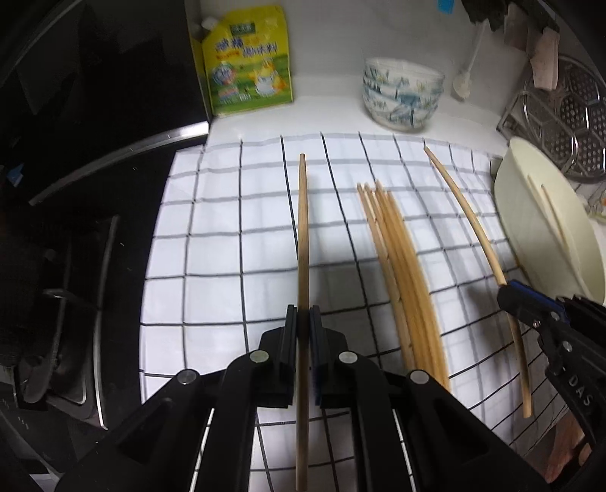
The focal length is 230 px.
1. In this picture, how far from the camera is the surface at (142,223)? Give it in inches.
The depth is 8.1 inches.
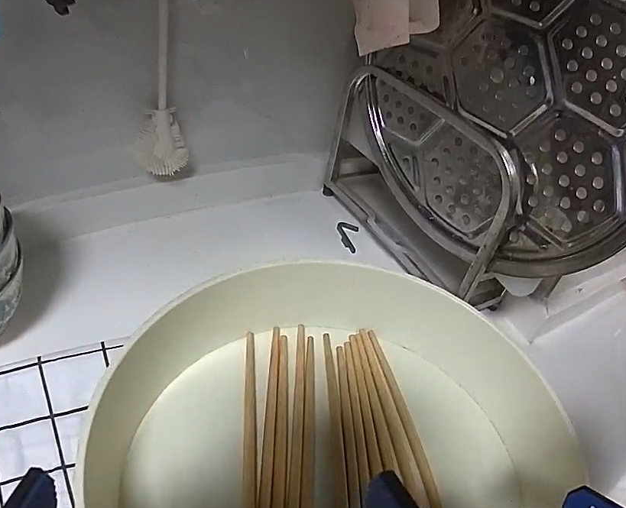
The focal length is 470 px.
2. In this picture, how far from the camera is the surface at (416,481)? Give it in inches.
The depth is 10.5 inches.
